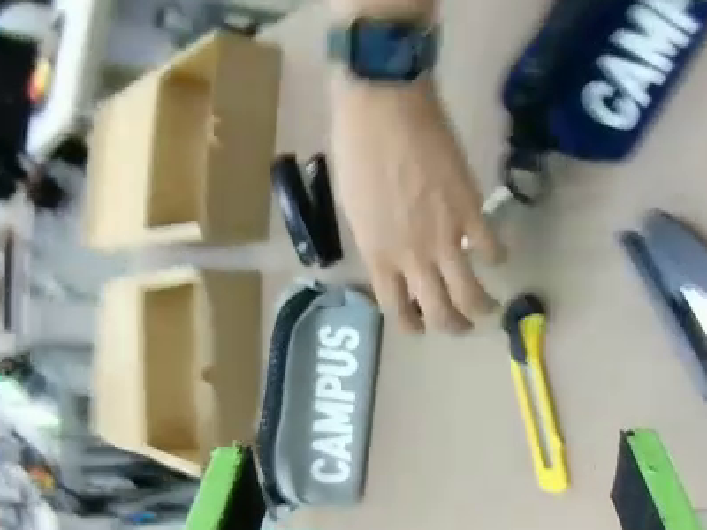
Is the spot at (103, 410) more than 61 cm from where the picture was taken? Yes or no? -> Yes
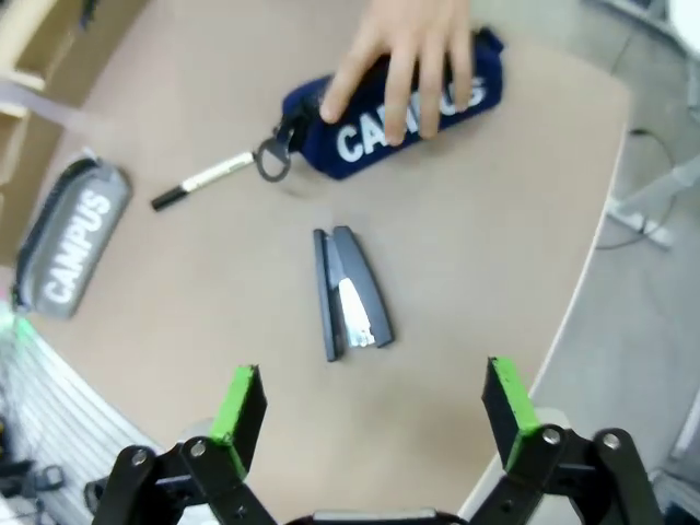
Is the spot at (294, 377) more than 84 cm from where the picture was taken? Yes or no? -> No
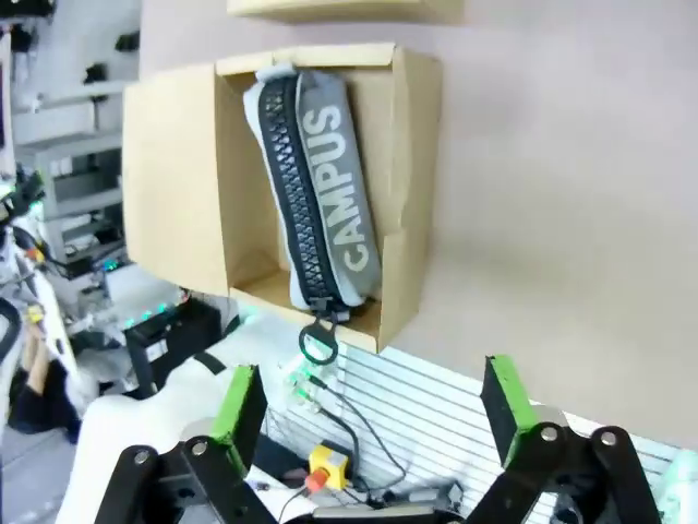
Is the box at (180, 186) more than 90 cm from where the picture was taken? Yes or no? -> No
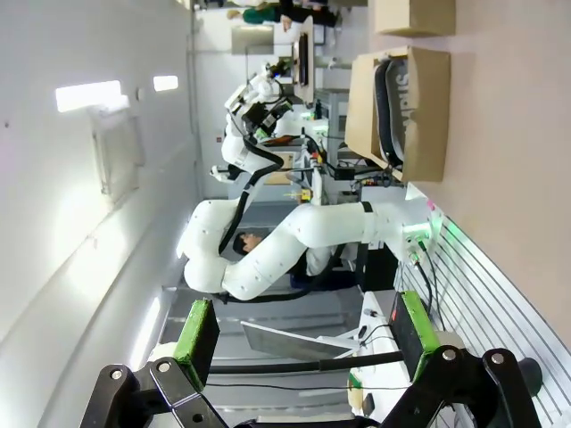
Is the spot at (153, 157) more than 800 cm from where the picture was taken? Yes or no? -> No
